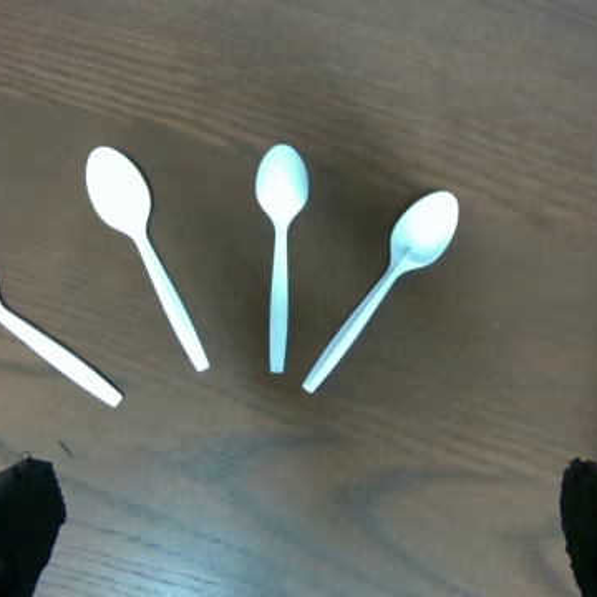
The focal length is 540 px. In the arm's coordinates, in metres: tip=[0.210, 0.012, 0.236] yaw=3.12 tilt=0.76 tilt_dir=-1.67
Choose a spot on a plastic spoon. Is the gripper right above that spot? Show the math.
Plastic spoon: at (118, 188)
Spot straight below the gripper: (269, 474)
Offset right in the picture ≈ -0.108 m
Offset up in the picture ≈ 0.184 m
Picture right, in the arm's axes = (cos(yaw), sin(yaw)) = (cos(3.12), sin(3.12)) = (-1.000, 0.022)
Picture up, in the arm's axes = (-sin(yaw), cos(yaw)) = (-0.022, -1.000)
Move = offset right × picture right + offset up × picture up = -0.108 × (-1.000, 0.022) + 0.184 × (-0.022, -1.000) = (0.104, -0.186) m
Goal = tip + move = (0.210, 0.012) + (0.104, -0.186) = (0.314, -0.174) m
Length of the move = √(0.104² + (-0.186)²) = 0.213 m
Lined up (within 0.02 m)? 0.213 ≥ 0.02, so no
